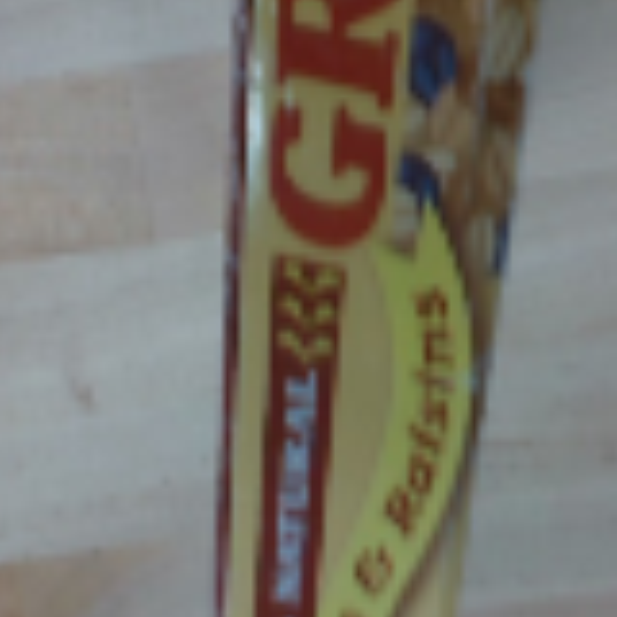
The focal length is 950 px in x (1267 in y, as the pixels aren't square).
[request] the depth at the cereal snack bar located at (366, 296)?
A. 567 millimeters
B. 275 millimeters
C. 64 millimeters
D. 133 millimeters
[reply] D. 133 millimeters
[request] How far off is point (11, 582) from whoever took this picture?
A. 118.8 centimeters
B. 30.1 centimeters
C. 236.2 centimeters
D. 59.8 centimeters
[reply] B. 30.1 centimeters
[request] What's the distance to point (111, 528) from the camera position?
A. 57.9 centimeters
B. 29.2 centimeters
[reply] B. 29.2 centimeters
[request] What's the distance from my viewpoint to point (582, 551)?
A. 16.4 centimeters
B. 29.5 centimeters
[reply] B. 29.5 centimeters
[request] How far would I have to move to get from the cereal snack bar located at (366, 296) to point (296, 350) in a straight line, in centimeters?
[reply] 1.2 centimeters.
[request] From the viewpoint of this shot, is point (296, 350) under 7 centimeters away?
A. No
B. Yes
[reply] A. No
